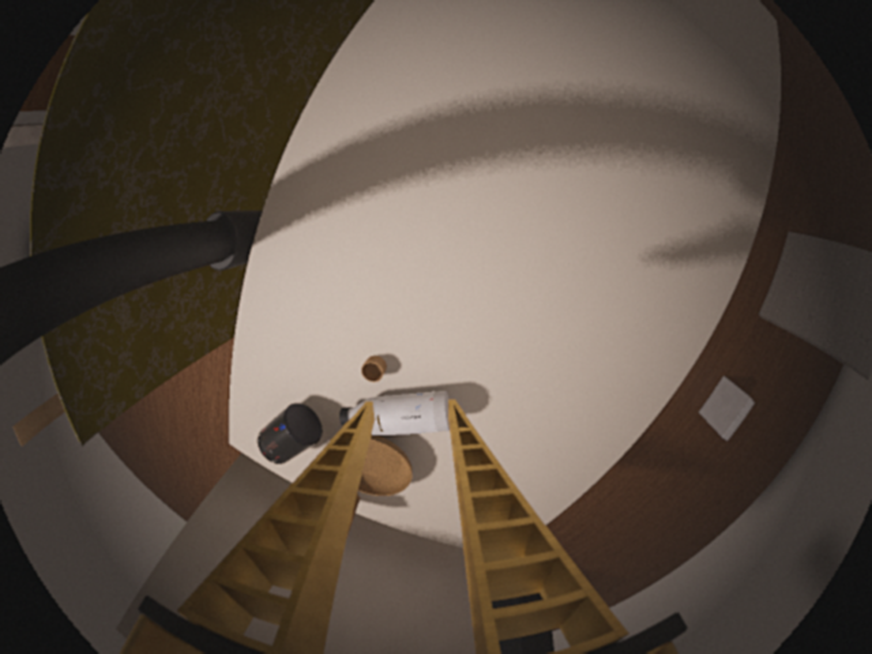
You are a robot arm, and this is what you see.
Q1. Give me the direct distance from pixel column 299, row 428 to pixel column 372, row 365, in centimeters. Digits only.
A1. 15

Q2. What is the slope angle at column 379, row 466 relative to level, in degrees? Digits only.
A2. 0

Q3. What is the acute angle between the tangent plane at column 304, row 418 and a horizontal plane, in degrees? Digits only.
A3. 90

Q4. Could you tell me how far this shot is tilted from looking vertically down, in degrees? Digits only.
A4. 20

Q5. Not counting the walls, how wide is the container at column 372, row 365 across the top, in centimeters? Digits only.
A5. 3

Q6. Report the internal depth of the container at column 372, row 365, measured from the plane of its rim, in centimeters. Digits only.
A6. 2

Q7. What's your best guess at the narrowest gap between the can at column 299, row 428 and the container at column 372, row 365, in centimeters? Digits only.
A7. 13

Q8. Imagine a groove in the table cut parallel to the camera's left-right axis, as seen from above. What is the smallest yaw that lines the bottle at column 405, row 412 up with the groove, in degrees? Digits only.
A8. 10

